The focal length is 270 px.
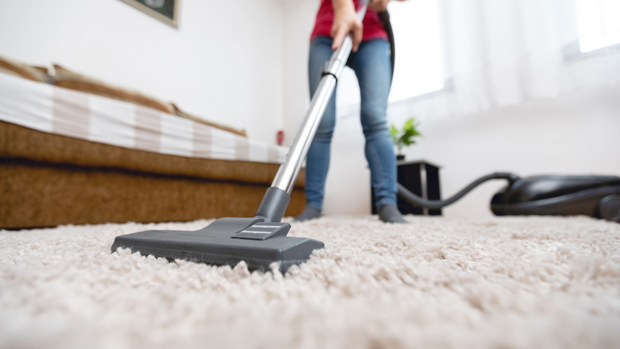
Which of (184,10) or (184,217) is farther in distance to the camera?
(184,10)

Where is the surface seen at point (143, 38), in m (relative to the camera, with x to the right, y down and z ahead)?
(-1.15, -0.93, 1.87)

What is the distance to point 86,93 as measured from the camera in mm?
1105

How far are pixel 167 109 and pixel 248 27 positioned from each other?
167 cm

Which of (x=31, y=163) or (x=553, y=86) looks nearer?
(x=31, y=163)

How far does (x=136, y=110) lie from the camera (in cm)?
99

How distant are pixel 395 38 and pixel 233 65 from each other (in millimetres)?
1425

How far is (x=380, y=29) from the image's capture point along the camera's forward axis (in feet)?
3.20

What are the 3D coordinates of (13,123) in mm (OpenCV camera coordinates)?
(-798, -137, 733)

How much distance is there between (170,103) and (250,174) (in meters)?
0.76

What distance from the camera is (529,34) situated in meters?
1.45

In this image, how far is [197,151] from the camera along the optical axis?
3.78 feet

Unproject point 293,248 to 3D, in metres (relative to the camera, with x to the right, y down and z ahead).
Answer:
(-0.02, 0.07, 0.26)

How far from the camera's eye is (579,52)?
1325 millimetres

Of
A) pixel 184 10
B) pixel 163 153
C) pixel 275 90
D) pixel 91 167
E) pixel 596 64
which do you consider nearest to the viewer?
pixel 91 167

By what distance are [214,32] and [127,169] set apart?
186 centimetres

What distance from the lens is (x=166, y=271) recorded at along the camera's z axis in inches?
9.9

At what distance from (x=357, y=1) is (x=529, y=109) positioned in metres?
1.19

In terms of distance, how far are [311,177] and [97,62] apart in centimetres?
160

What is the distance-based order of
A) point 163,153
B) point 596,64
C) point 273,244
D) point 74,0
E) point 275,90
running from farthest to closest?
1. point 275,90
2. point 74,0
3. point 596,64
4. point 163,153
5. point 273,244

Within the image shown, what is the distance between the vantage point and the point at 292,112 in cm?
280

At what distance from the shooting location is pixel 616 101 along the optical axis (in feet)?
4.34

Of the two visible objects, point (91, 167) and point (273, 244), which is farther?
point (91, 167)
